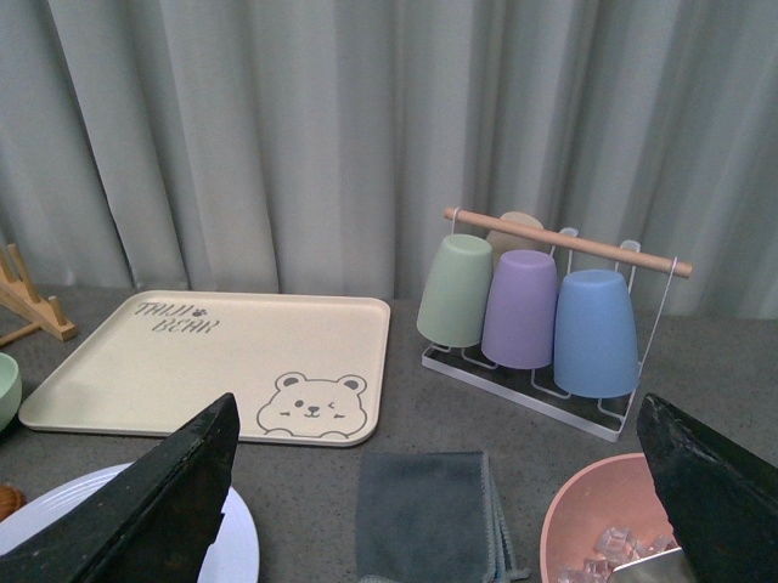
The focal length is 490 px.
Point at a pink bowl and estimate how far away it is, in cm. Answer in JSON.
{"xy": [612, 492], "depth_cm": 35.1}
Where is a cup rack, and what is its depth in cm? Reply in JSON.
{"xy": [530, 389], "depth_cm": 54.0}
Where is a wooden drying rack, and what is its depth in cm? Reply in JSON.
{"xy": [609, 252], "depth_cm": 46.9}
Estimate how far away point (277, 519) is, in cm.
40.7
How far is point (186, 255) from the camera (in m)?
0.74
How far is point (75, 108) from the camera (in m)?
0.62
